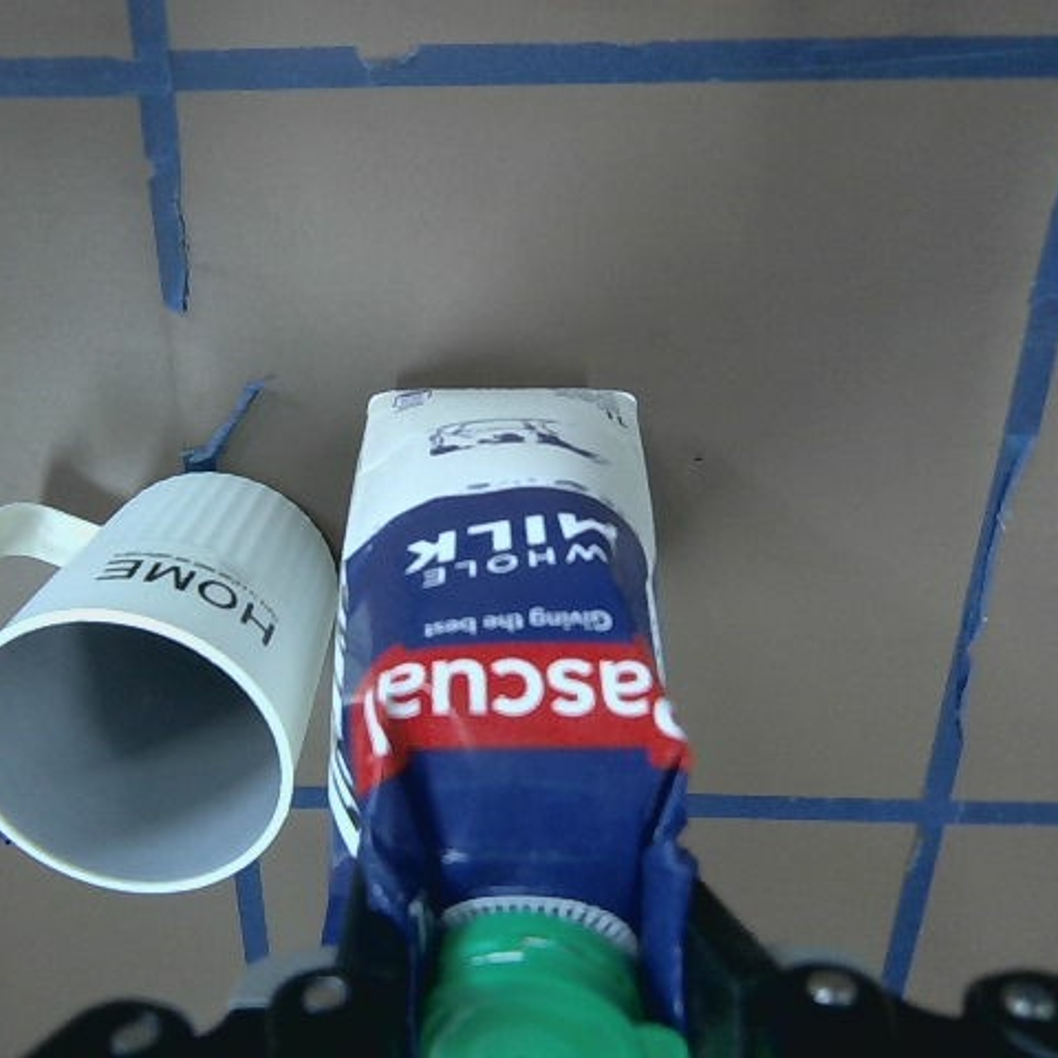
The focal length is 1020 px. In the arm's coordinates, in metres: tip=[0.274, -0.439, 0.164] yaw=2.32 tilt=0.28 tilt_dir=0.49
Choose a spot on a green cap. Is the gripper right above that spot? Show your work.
Green cap: at (532, 986)
Going straight down, the gripper lands at: (523, 524)
Error right in the picture: about 0.001 m
Error up in the picture: about 0.016 m, after correcting for the viewing angle (in raw pixels, the point is below the landing spot)
Picture right, in the arm's axes = (cos(yaw), sin(yaw)) = (cos(2.32), sin(2.32)) = (-0.681, 0.732)
Picture up, in the arm's axes = (-sin(yaw), cos(yaw)) = (-0.732, -0.681)
Move = error right * picture right + error up * picture up = 0.001 * (-0.681, 0.732) + 0.016 * (-0.732, -0.681) = (-0.012, -0.010) m
Goal = tip + move = (0.274, -0.439) + (-0.012, -0.010) = (0.262, -0.449) m
Distance to move = sqrt((-0.012)^2 + (-0.010)^2) = 0.016 m
Lined up (within 0.02 m)? 0.016 < 0.02, so yes
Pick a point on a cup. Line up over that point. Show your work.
Cup: at (124, 726)
Going straight down, the gripper lands at: (523, 524)
Error right in the picture: about -0.118 m
Error up in the picture: about -0.051 m
Picture right, in the arm's axes = (cos(yaw), sin(yaw)) = (cos(2.32), sin(2.32)) = (-0.681, 0.732)
Picture up, in the arm's axes = (-sin(yaw), cos(yaw)) = (-0.732, -0.681)
Move = error right * picture right + error up * picture up = -0.118 * (-0.681, 0.732) + (-0.051) * (-0.732, -0.681) = (0.118, -0.052) m
Goal = tip + move = (0.274, -0.439) + (0.118, -0.052) = (0.392, -0.491) m
Distance to move = sqrt(0.118^2 + (-0.052)^2) = 0.129 m
Already lined up (within 0.02 m)? 0.129 >= 0.02, so no
